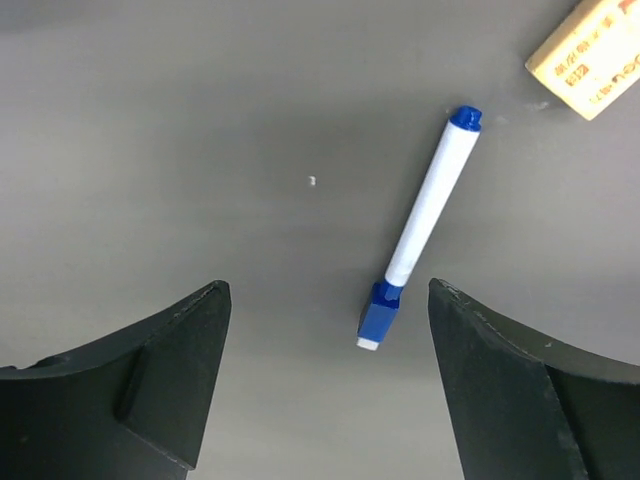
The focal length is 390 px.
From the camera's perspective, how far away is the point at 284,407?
0.816 ft

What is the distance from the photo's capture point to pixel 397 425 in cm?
23.7

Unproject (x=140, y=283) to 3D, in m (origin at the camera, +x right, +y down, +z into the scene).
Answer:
(-0.097, 0.023, 0.204)

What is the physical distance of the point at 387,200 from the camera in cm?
14.7

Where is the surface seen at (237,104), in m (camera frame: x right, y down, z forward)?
(-0.031, -0.048, 0.136)

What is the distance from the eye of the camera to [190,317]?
0.110 metres

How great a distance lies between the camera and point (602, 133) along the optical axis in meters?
0.119

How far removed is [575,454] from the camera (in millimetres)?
62

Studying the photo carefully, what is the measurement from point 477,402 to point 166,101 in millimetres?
139

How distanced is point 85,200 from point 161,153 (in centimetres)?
5.3

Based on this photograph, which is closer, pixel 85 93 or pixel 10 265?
pixel 85 93

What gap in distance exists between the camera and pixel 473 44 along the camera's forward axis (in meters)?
0.112

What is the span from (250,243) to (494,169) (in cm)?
10.2

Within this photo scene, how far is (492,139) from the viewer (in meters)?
0.126

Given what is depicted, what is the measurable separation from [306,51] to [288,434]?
0.245 meters

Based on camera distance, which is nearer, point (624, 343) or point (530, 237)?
point (530, 237)

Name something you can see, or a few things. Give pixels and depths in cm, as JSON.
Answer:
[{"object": "blue-capped pen", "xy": [421, 226], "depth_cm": 14.1}, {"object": "tan eraser", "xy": [589, 55], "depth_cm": 9.7}]

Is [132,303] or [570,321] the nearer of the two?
[570,321]
